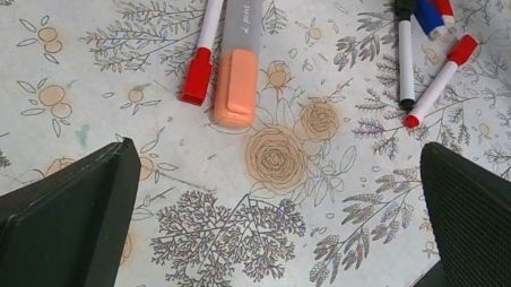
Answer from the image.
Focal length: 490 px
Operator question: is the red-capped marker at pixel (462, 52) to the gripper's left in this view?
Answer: No
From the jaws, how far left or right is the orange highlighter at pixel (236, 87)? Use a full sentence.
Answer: In the left-right direction, the orange highlighter is displaced from the claw by 2.5 centimeters to the left.
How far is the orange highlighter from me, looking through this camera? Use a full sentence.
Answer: The orange highlighter is at a depth of 28.1 centimeters.
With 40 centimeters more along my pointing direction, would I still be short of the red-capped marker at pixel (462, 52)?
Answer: No
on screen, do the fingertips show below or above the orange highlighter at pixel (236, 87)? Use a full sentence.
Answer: In the photo, the fingertips are below the orange highlighter at pixel (236, 87).
